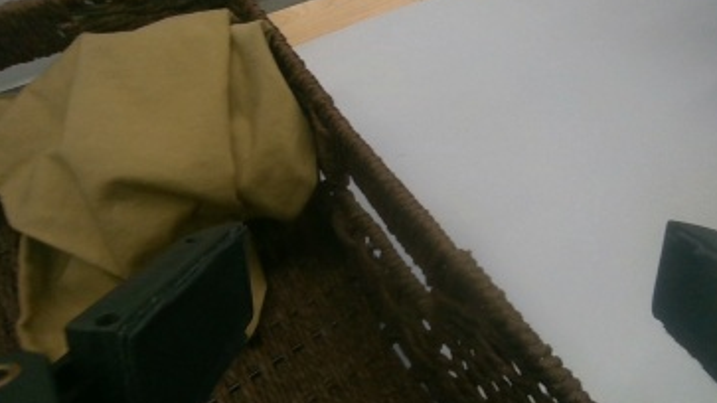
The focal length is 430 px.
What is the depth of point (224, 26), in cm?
21.1
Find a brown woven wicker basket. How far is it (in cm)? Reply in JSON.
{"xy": [394, 358], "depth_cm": 23.5}
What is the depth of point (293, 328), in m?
0.241
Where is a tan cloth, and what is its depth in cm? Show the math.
Pixel: (149, 145)
Endpoints: (17, 227), (278, 72)
Size in pixels = sqrt((278 - 17)^2 + (227 - 72)^2) = 304 px
True size ≈ 13.9 cm
Distance from the camera = focal length * true size / size in pixels = 430 * 13.9 / 304 = 19.7 cm
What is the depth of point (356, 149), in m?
0.178
